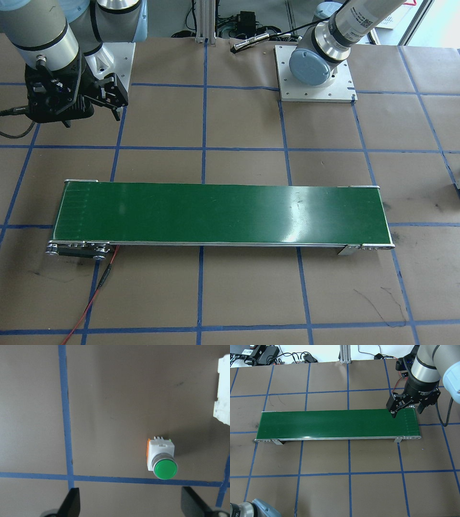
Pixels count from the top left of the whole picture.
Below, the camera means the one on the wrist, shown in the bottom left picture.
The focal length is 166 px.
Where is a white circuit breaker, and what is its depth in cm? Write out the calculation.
Pixel: (224, 391)
Edge pixels: (221, 358), (221, 421)
Apparent size = 421 - 358 = 63 px
Real size ≈ 7.8 cm
Depth = focal length · real size / apparent size = 166 · 7.8 / 63 = 20.6 cm
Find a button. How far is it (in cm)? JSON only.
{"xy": [163, 460], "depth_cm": 18.4}
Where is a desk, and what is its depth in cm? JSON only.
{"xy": [108, 410], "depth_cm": 23.2}
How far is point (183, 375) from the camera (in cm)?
21.3
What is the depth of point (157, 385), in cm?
21.9
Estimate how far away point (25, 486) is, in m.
0.279
